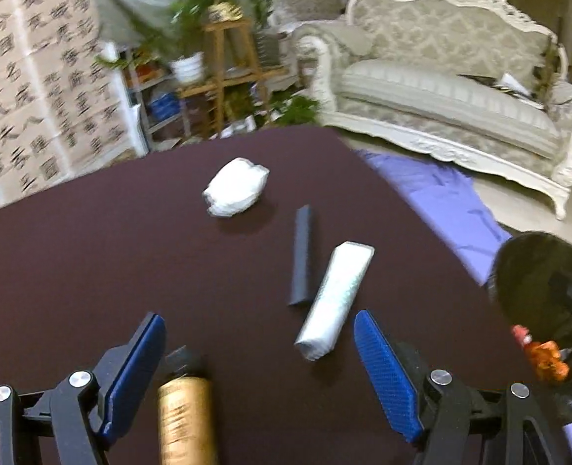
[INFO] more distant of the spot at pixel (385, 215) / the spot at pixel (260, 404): spot at pixel (385, 215)
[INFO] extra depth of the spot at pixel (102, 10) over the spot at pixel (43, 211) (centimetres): 44.3
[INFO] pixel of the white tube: (333, 300)
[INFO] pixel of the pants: not in view
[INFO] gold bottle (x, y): (187, 426)
